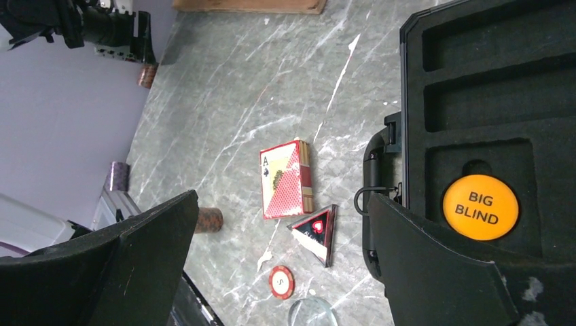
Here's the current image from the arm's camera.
[request] Tell me whether the red-black triangle sits left of the fingers. Answer yes or no.
[reply] no
[request] Tell me whether the orange BIG BLIND button sits left of the fingers. Answer yes or no.
[reply] no
[request] Tell me the sideways distance I'd have to cover to line up with the red chip.
[reply] 0.9 centimetres left, approximately.
[request] Along the direction of approach, how far does the orange BIG BLIND button lie ahead of the tips?
[reply] About 3.3 centimetres.
[request] How far forward until the jaws are level with the card deck?
[reply] Roughly 13.4 centimetres ahead of the tips.
[request] How far back from the lens is the red chip?
[reply] I'd estimate 36.5 centimetres.
